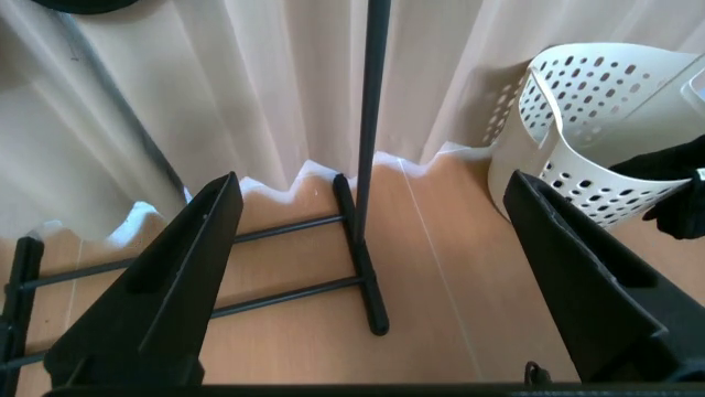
Question: If I'm looking through this camera, how far away is pixel 661,141 in inches? Answer in JSON.
Answer: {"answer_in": 32.6}

Question: Which one is deeper in the image, pixel 416,31 or pixel 401,215? Answer in JSON.
Answer: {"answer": "pixel 401,215"}

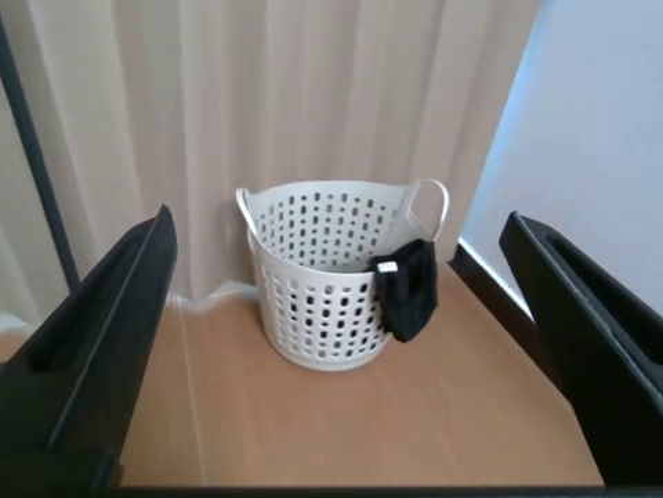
Question: If I'm looking through this camera, how far away is pixel 437,22 in inches? Answer in JSON.
Answer: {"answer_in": 37.9}

Question: Which one is deeper in the image, pixel 513,426 or pixel 442,169? Answer in JSON.
Answer: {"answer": "pixel 442,169"}

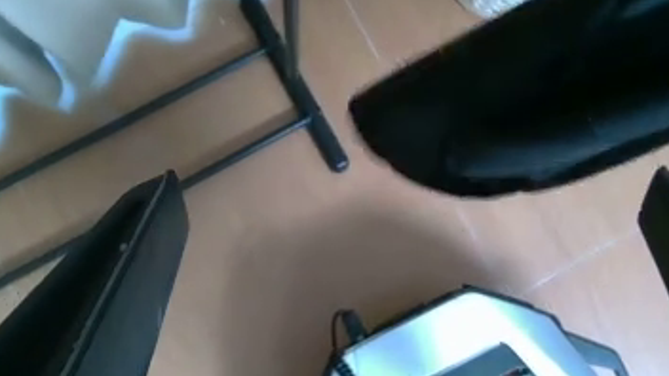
Question: If I'm looking through this camera, how far away is pixel 268,19 in inches? Answer in JSON.
Answer: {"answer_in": 50.5}

